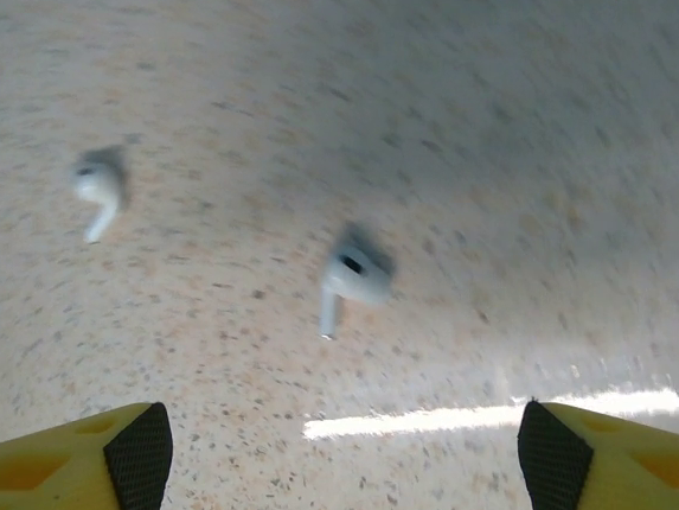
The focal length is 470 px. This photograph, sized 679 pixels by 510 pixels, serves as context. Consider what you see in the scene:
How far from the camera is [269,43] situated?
147mm

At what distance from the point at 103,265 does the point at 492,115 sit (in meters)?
0.155

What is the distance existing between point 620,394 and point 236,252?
129mm

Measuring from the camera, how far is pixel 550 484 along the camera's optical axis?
81mm

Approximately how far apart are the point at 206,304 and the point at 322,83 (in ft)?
0.292

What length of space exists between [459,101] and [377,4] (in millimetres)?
37

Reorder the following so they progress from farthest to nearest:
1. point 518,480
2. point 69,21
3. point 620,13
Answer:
point 69,21 → point 518,480 → point 620,13

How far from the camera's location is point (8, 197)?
0.196 m

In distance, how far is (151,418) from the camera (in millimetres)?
85

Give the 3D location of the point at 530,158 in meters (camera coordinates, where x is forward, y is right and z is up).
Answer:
(0.129, 0.053, 0.027)

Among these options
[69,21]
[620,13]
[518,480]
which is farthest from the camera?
[69,21]

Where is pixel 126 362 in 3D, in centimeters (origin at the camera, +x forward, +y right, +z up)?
(19.1, -8.9, -4.5)

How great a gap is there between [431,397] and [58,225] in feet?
0.532

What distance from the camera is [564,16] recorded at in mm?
120

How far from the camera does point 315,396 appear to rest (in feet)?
0.543

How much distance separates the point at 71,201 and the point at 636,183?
0.197 meters

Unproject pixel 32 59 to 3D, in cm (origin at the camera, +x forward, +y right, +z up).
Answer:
(17.9, -11.9, 7.6)

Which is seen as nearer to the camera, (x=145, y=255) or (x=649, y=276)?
(x=649, y=276)

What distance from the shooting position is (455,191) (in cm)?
13.7

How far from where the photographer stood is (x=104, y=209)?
172 mm

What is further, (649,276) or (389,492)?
(389,492)

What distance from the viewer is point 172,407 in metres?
0.188

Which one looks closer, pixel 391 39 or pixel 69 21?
pixel 391 39
